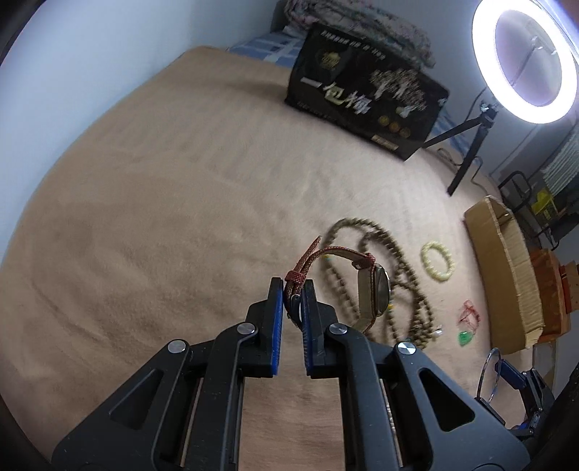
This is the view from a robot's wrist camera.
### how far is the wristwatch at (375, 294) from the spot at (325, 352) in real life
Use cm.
5.4

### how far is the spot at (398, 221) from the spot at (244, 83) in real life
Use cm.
33.3

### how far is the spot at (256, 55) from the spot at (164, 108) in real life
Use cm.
40.0

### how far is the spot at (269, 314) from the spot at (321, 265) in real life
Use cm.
11.2

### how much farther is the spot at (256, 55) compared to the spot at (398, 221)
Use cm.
22.7

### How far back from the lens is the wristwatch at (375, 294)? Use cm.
11.0

